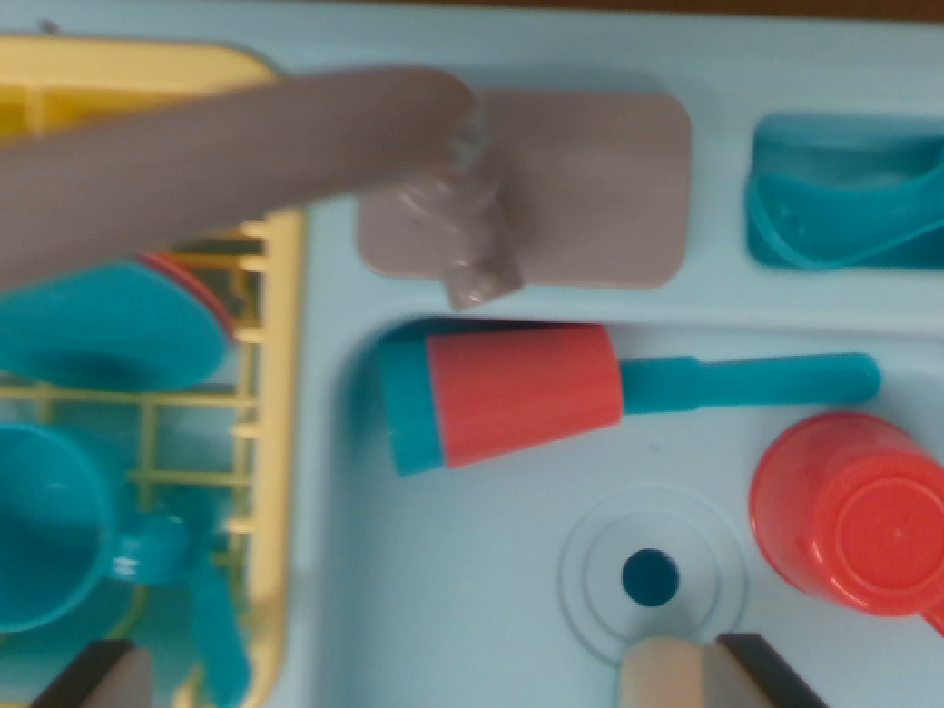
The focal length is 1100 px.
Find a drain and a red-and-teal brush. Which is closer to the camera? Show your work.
Drain: at (650, 574), depth ≈ 35.6 cm
Red-and-teal brush: at (505, 396), depth ≈ 31.8 cm
Compare the depths: 31.8 < 35.6
Answer: red-and-teal brush
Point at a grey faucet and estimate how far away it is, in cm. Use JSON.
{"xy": [149, 182], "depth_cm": 13.3}
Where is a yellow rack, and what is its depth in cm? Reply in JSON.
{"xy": [276, 382], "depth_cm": 28.8}
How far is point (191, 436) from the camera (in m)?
0.354
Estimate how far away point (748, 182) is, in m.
0.288
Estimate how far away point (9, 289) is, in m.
0.132
